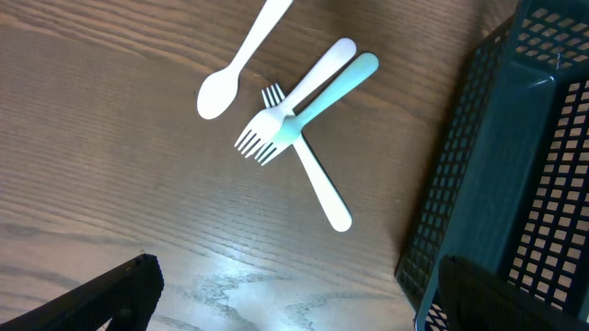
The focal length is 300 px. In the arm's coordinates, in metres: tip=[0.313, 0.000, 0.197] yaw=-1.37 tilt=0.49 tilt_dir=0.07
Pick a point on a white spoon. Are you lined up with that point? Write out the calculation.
White spoon: pixel (217, 92)
Where the gripper would land: (280, 204)
Offset right in the image ≈ -0.064 m
Offset up in the image ≈ 0.111 m
Image right, in the arm's axes = (cos(yaw), sin(yaw)) = (cos(-1.37), sin(-1.37)) = (0.199, -0.980)
Image up, in the arm's axes = (-sin(yaw), cos(yaw)) = (0.980, 0.199)
Move = offset right × image right + offset up × image up = -0.064 × (0.199, -0.980) + 0.111 × (0.980, 0.199) = (0.096, 0.085) m
Target = tip + move = (0.313, 0.000) + (0.096, 0.085) = (0.409, 0.085) m
Distance to move = √(0.096² + 0.085²) = 0.128 m
Lined up (within 0.02 m)? 0.128 ≥ 0.02, so no
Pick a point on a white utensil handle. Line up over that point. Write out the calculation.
White utensil handle: pixel (332, 202)
Where the gripper would land: (280, 204)
Offset right in the image ≈ 0.053 m
Offset up in the image ≈ 0.003 m
Image right, in the arm's axes = (cos(yaw), sin(yaw)) = (cos(-1.37), sin(-1.37)) = (0.199, -0.980)
Image up, in the arm's axes = (-sin(yaw), cos(yaw)) = (0.980, 0.199)
Move = offset right × image right + offset up × image up = 0.053 × (0.199, -0.980) + 0.003 × (0.980, 0.199) = (0.013, -0.051) m
Target = tip + move = (0.313, 0.000) + (0.013, -0.051) = (0.326, -0.051) m
Distance to move = √(0.013² + (-0.051)²) = 0.053 m
Lined up to begin with (within 0.02 m)? 0.053 ≥ 0.02, so no
